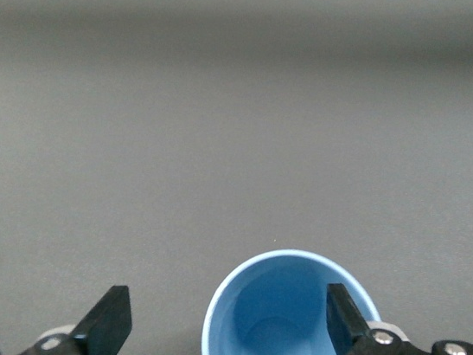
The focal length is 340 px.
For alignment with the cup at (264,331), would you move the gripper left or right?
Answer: Right.
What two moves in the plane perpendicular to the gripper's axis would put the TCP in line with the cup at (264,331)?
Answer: Right: 1.9 centimeters, then down: 4.6 centimeters.
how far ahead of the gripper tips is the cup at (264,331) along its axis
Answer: 5.8 centimeters.
